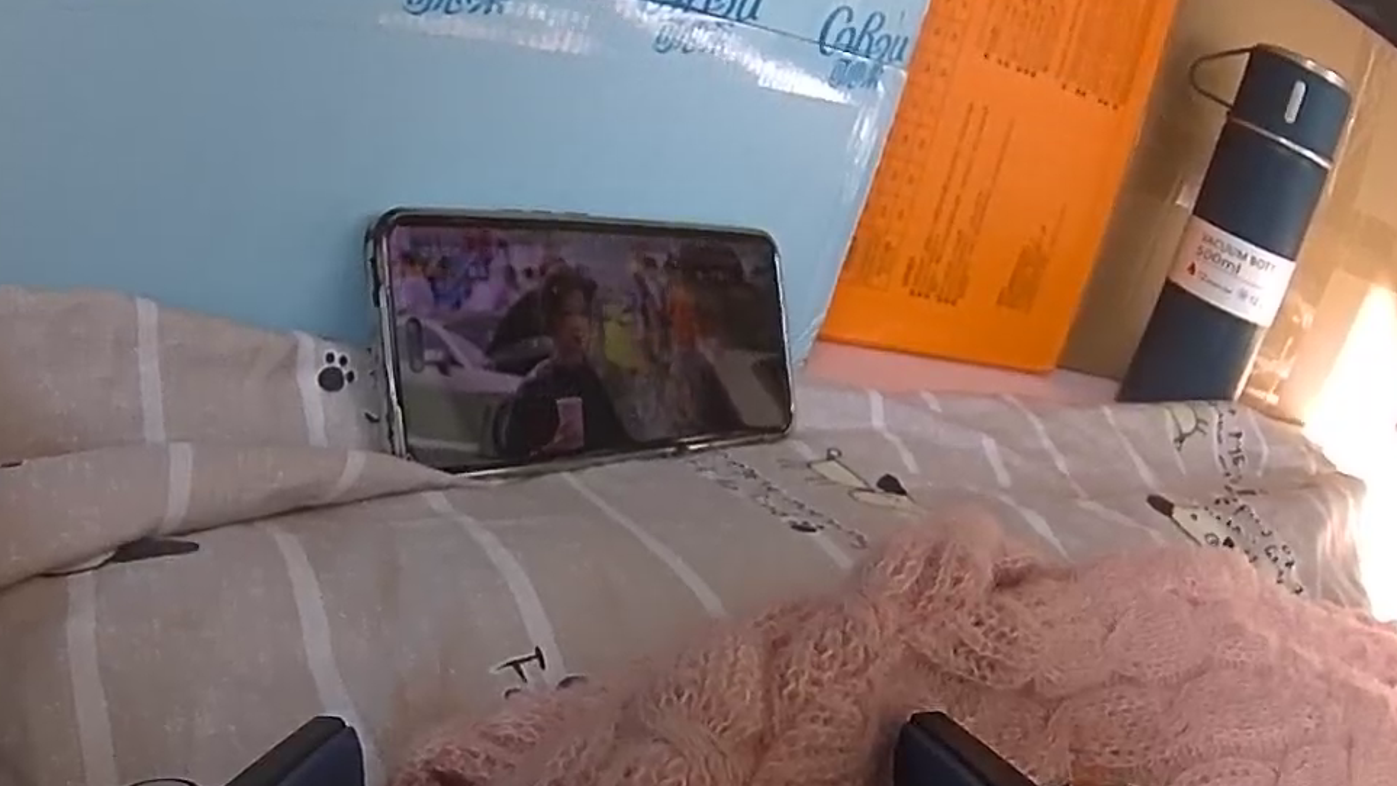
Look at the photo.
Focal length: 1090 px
What's the depth of the phone at pixel (x=536, y=340) in this frame?
a. 29.9 cm b. 46.0 cm
Answer:
a
Width of the phone at pixel (x=536, y=340) please.
a. 3.7 cm b. 7.1 cm
Answer:
b
The dark blue vacuum bottle at pixel (x=1268, y=168) and the phone at pixel (x=536, y=340): distance?
a. 39.3 cm b. 82.9 cm
Answer:
a
